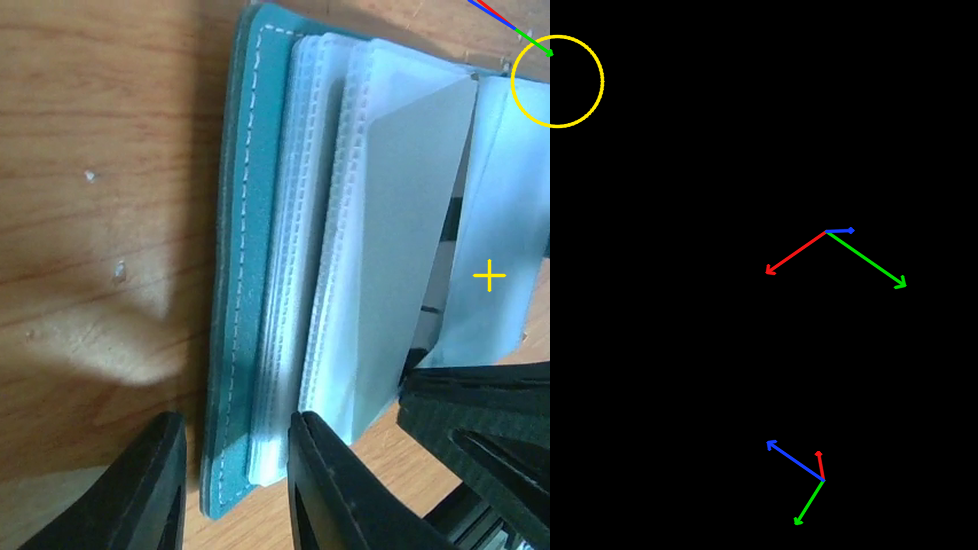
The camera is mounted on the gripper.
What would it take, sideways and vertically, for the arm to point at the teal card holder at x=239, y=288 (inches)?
right: 0.0 in / up: 1.3 in
